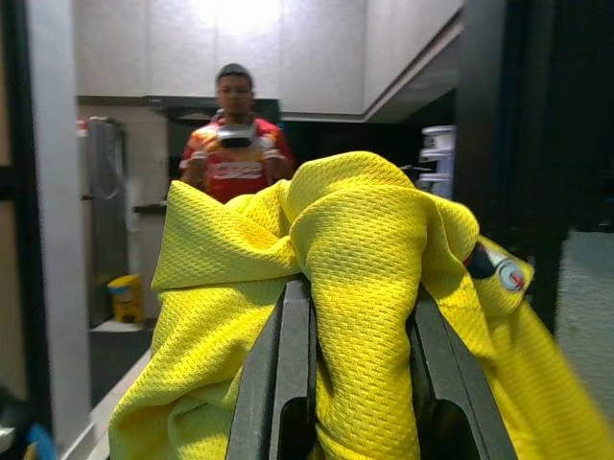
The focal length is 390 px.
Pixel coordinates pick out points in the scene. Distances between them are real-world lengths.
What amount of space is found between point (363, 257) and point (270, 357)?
27mm

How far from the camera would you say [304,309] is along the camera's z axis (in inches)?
3.24

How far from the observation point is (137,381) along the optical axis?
10.5 centimetres

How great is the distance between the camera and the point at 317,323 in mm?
79

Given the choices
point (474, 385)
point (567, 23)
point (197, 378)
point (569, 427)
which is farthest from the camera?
point (567, 23)

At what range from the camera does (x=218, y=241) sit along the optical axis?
10.9 cm

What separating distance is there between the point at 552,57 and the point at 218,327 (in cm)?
30.6

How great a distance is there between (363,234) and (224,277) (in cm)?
4.7

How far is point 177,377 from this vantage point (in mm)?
97

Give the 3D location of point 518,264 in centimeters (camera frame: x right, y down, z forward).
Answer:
(7.3, 1.5, 13.4)

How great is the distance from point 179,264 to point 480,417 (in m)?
0.09

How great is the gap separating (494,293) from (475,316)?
0.090 ft

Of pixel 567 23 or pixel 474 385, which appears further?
pixel 567 23

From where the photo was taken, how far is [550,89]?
28.1 cm

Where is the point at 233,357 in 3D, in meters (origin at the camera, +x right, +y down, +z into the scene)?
(-0.018, 0.034, 0.097)

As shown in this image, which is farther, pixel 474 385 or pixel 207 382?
pixel 207 382

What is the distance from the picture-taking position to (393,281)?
0.08m

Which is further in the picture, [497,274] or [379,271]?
[497,274]

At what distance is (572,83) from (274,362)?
1.040 feet

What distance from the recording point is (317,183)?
0.10 m

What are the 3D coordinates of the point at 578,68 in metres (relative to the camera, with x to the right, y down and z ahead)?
(0.198, -0.113, 0.283)

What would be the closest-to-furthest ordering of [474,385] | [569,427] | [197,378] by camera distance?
[474,385] → [197,378] → [569,427]

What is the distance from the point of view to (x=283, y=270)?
0.333 ft
